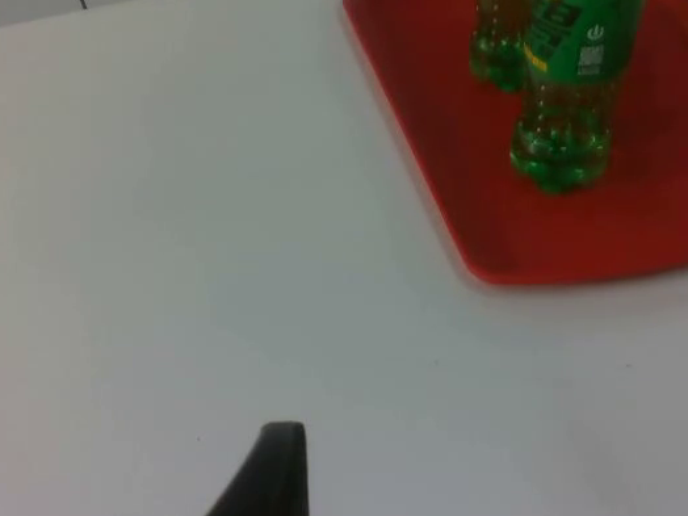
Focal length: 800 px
Input: camera to the tray seen at (427, 176) distance pls
Tell me briefly.
Output: Estimated at 21.2 inches.
Input: Under 50 inches from the camera, point (667, 173)?
Output: yes
Input: Calculate the distance from the tray seen at (427, 176) to point (305, 261). Tell me briefly.
Output: ~4.0 inches
Input: Along the viewing direction, how far away is point (45, 424)? Tell me briefly.
Output: Around 18.0 inches.
Input: Of point (305, 261) and point (50, 133), which is a longer way from the camera? Answer in a sentence.
Output: It would be point (50, 133).
